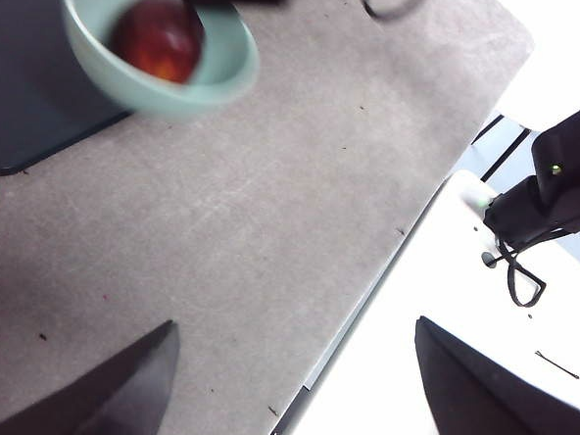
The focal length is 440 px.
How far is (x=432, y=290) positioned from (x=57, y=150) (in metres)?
0.35

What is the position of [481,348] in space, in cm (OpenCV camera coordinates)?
(18.3, 12.5, 42.1)

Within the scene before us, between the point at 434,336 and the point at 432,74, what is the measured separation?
580mm

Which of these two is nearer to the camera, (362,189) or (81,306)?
(81,306)

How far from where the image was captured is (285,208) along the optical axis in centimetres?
40.5

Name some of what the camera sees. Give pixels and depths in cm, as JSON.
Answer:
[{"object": "bowl", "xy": [124, 82], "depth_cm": 27.4}, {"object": "plum", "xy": [159, 39], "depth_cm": 28.8}]

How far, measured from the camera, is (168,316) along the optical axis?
12.52 inches

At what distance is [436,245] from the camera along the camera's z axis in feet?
1.51

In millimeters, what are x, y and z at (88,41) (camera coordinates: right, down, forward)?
(-113, -99, 256)

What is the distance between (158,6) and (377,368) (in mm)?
314

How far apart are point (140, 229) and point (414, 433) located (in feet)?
0.88

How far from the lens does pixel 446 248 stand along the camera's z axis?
46.4 centimetres

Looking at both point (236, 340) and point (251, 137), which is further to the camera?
point (251, 137)

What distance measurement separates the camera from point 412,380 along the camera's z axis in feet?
1.23

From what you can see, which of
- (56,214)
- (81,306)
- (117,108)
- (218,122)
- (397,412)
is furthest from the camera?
(218,122)

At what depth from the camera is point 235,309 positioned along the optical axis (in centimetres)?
34.1

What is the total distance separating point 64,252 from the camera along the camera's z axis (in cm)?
31.1

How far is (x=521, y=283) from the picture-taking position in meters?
0.48
